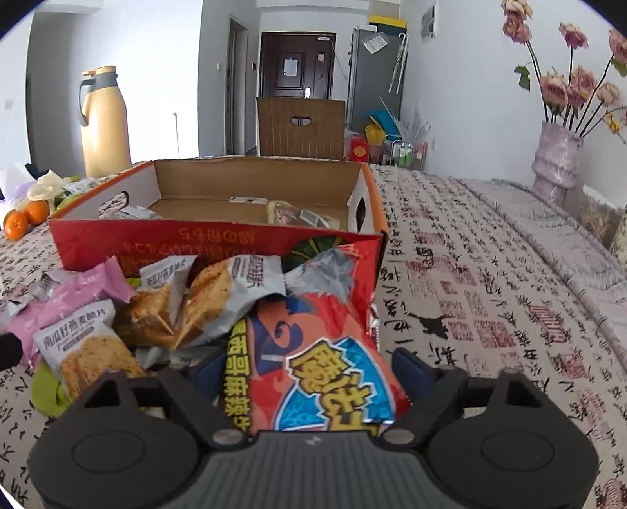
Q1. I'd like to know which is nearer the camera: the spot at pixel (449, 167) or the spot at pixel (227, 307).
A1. The spot at pixel (227, 307).

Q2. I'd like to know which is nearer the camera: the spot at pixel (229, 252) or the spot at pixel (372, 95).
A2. The spot at pixel (229, 252).

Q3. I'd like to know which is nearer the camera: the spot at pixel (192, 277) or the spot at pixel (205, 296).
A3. The spot at pixel (205, 296).

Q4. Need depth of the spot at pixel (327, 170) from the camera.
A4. Approx. 37.4 cm.

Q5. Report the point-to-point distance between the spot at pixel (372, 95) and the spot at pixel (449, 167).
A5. Approx. 166.2 cm.

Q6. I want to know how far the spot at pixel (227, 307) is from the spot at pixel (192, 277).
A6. Approx. 7.4 cm.

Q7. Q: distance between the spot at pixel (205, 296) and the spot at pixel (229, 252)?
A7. Approx. 5.1 cm.

